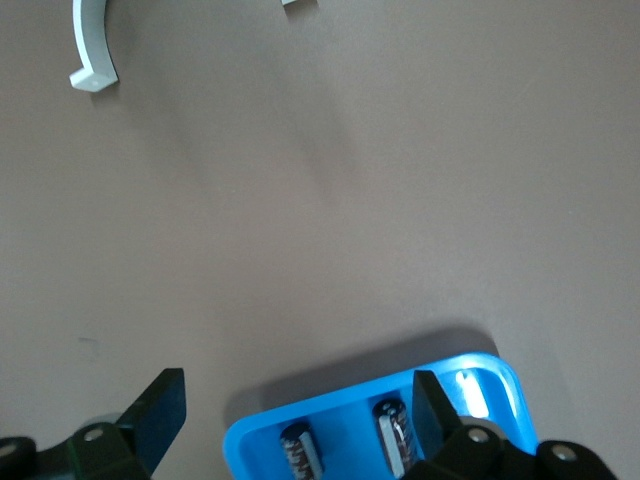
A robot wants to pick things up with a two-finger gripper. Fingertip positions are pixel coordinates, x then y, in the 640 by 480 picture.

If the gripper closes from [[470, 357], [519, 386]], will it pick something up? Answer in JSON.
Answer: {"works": false, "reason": "finger_hits_object"}

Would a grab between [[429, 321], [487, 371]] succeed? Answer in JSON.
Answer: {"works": false, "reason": "finger_hits_object"}

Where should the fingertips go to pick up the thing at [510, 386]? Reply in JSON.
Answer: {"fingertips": [[471, 387], [518, 354]]}

